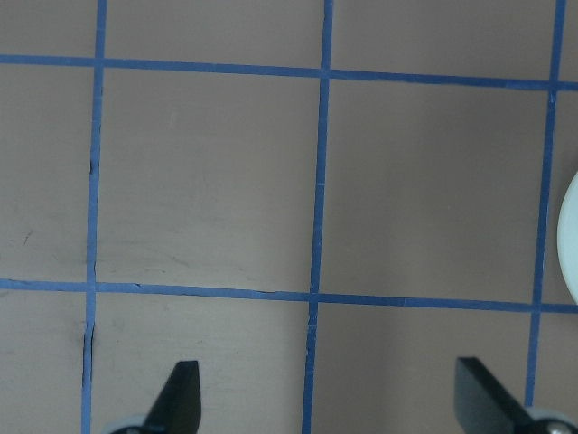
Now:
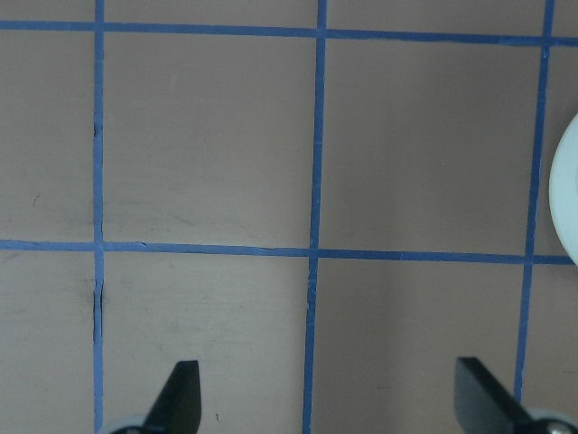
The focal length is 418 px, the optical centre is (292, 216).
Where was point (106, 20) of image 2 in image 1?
[106, 56]
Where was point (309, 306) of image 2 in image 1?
[308, 352]
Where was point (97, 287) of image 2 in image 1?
[88, 330]
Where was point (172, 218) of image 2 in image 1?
[167, 259]
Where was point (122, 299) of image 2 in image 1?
[113, 342]
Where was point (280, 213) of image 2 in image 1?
[280, 256]
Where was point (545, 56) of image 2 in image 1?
[552, 101]
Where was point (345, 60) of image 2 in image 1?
[349, 101]
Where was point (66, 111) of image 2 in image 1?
[62, 147]
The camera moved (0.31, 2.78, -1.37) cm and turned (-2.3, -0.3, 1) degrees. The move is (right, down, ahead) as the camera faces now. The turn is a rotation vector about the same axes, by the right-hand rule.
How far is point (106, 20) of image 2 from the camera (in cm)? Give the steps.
Same point in image 1: (106, 56)
Lens distortion: small
With the camera's turn undone = (106, 56) rotated by (2.3, 0.3, -1) degrees = (103, 40)
Parallax in y = 40 - 20 = 20 px
Pixels from centre = 40 - 216 = -176 px
Depth = (focal length * move down - pixels from centre * move ahead) / parallax = (418 * 2.78 - (-176) * (-1.37)) / 20 = (1162.04 - 241.12) / 20 = 920.92 / 20 = 46.0 cm
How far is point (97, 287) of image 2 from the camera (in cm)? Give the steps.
Same point in image 1: (88, 330)
Lens distortion: small
With the camera's turn undone = (88, 330) rotated by (2.3, 0.3, -1) degrees = (95, 315)
Parallax in y = 315 - 287 = 28 px
Pixels from centre = 315 - 216 = 99 px
Depth = (focal length * move down - pixels from centre * move ahead) / parallax = (418 * 2.78 - 99 * (-1.37)) / 28 = (1162.04 - (-135.63)) / 28 = 1297.67 / 28 = 46.3 cm
